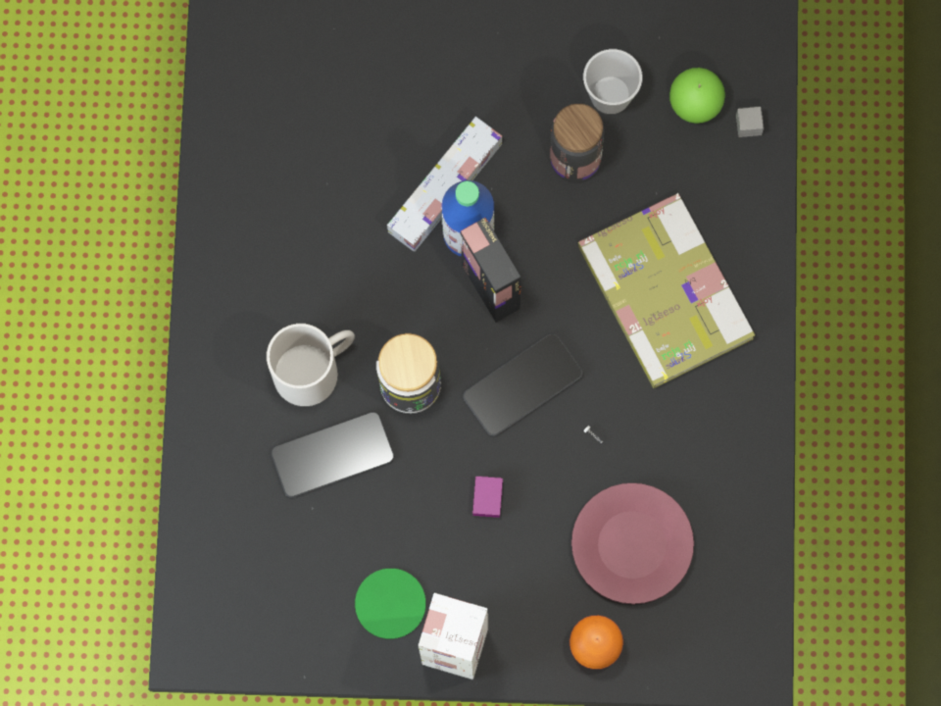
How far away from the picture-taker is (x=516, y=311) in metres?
3.889

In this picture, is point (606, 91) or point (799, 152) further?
point (799, 152)

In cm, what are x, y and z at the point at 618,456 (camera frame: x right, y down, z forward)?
(19.9, 14.0, 384.2)

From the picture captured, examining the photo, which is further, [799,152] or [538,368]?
[799,152]

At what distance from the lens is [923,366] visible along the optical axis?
446.8 cm

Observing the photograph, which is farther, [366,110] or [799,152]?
[799,152]

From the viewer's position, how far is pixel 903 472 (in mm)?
4652

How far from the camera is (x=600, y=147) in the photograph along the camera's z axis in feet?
12.561

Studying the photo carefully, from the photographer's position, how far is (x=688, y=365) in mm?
3849

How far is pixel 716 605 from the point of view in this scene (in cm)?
379.4

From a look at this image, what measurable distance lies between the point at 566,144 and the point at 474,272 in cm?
21.0

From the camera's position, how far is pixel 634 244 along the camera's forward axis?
3.889 m

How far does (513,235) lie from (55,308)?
110.9 centimetres

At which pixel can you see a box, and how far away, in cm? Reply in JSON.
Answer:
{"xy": [453, 635], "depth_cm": 359.3}

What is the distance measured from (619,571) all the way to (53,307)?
52.68 inches

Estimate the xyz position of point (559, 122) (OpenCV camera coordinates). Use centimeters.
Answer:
(11.8, -30.8, 379.8)

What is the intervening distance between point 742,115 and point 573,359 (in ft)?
1.356

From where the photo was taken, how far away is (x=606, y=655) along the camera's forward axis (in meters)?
3.723

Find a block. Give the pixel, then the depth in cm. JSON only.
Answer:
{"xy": [487, 496], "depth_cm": 381.2}
